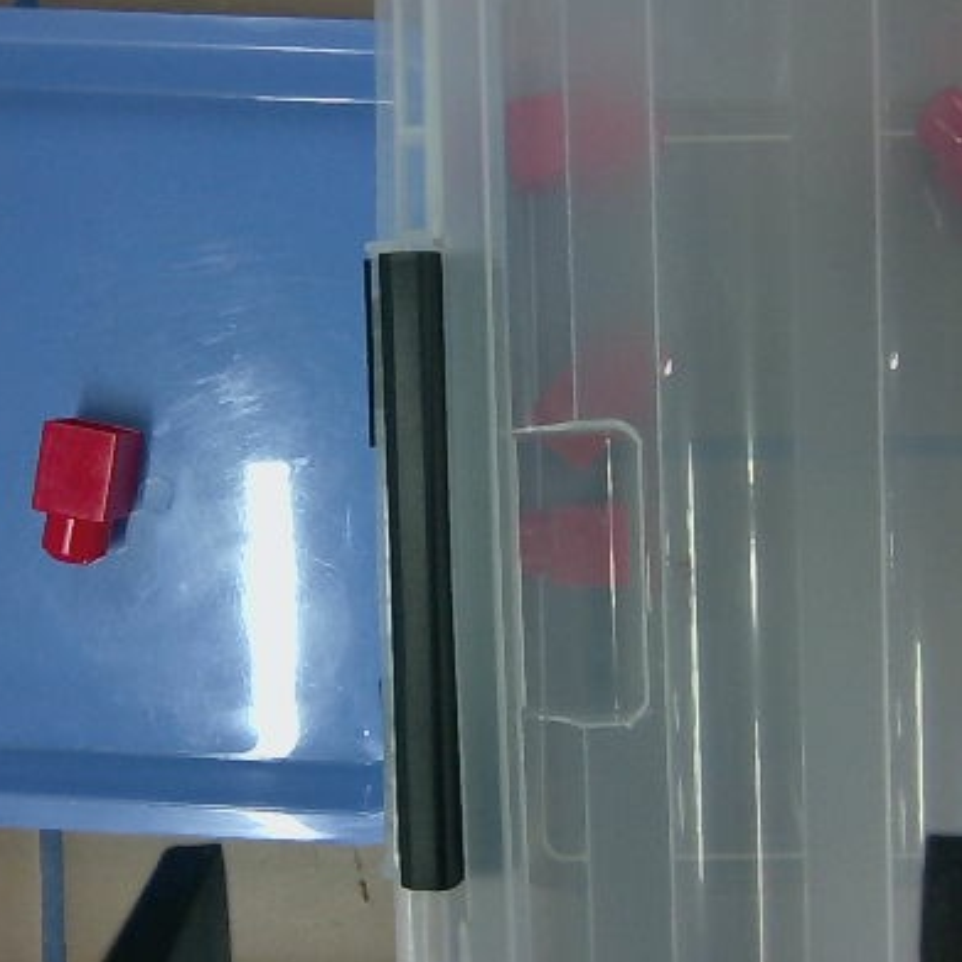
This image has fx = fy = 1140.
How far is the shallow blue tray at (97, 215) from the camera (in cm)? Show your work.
Actual size ≈ 33.3 cm
Edges: (99, 13), (99, 827)
Size in pixels = 827 - 13 = 814 px
Depth = focal length · actual size / size in pixels = 1140 · 33.3 / 814 = 46.6 cm
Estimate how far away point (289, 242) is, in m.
0.482
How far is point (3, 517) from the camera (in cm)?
49.1
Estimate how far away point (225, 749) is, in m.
0.493
